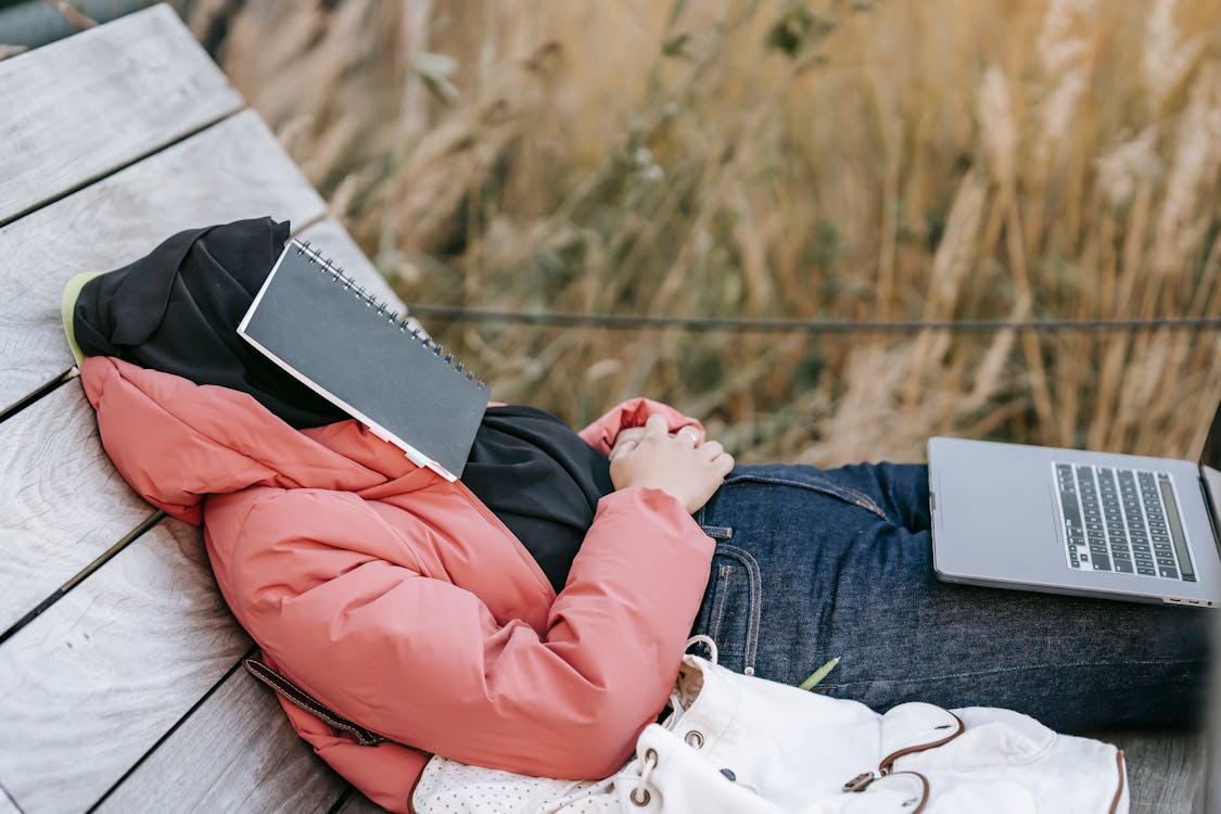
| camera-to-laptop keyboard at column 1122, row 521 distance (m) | 1.5 |
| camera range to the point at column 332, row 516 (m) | 1.3 |
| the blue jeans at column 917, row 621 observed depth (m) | 1.4 |
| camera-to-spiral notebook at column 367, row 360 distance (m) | 1.4 |
